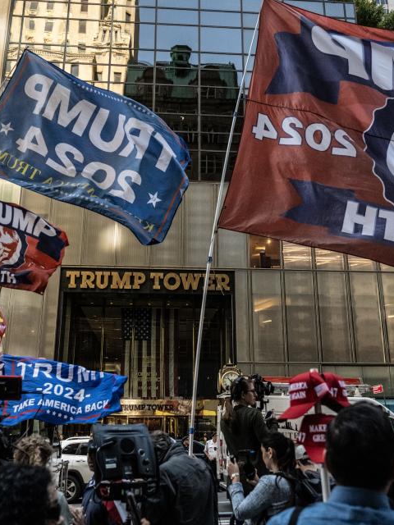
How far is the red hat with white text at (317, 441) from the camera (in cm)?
294.9
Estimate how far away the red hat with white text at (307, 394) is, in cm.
310.9
